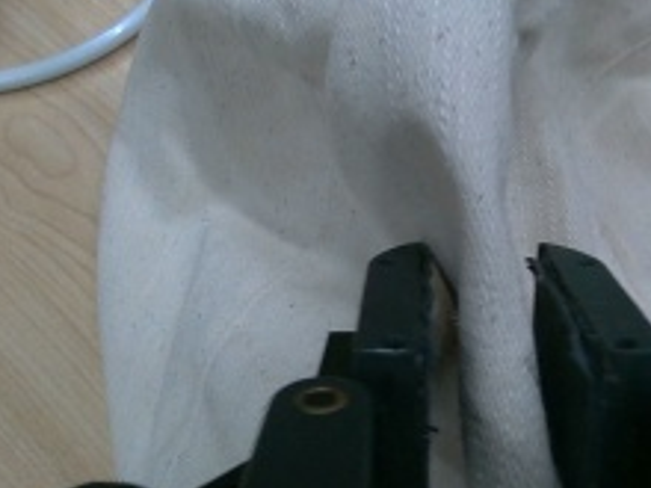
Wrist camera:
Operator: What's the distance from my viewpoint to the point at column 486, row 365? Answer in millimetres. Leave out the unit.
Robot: 83
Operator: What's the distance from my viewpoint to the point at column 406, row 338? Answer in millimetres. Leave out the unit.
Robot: 74
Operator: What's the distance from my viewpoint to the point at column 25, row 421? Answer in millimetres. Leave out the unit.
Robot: 166
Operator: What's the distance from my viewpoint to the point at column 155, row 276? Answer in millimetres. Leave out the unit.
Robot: 173
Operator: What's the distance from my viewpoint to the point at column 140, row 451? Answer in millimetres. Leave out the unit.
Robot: 153
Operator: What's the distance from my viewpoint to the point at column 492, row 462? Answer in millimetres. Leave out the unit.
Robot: 80
